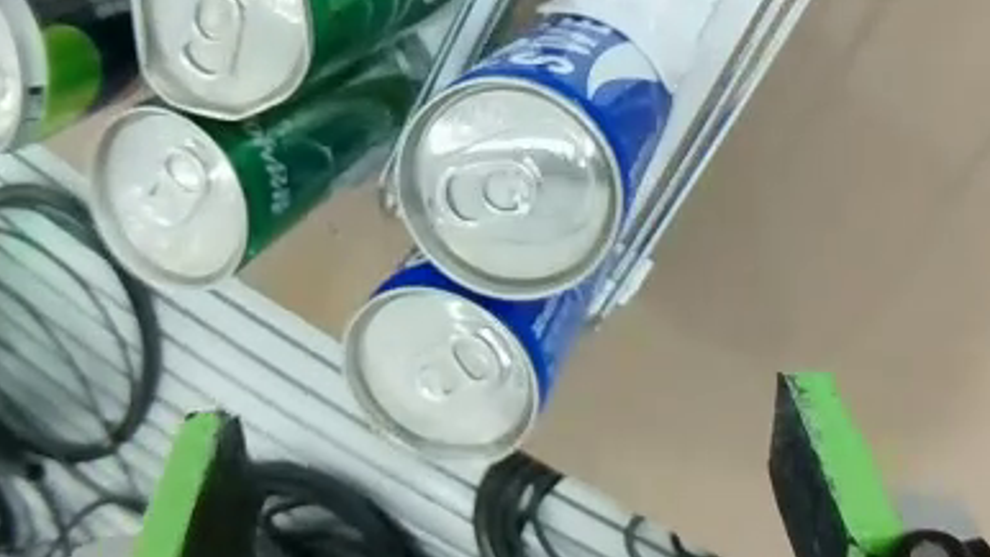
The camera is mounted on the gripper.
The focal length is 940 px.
In reality, the blue can at (521, 160) is 5 centimetres wide.
